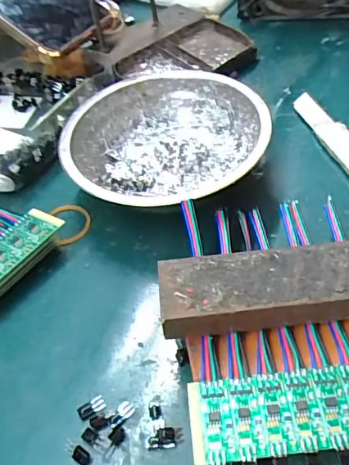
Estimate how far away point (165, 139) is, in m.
0.292
